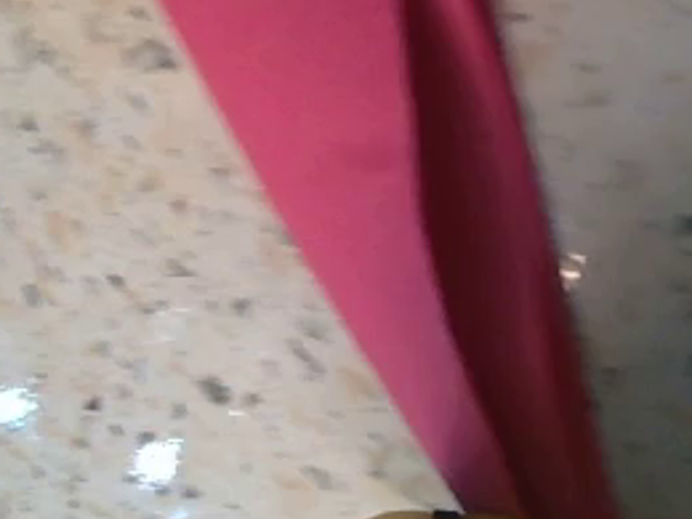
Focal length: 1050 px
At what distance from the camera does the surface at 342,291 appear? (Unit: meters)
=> The surface at 342,291 sits about 0.098 meters away.
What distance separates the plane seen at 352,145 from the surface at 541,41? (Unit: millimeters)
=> Estimated: 20 millimeters.
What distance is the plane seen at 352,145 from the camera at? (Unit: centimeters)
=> Roughly 9.1 centimeters from the viewpoint.
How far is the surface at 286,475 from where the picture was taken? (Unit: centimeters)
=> 11.4 centimeters from the camera.
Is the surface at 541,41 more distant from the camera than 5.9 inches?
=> No
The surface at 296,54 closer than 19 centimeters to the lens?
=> Yes
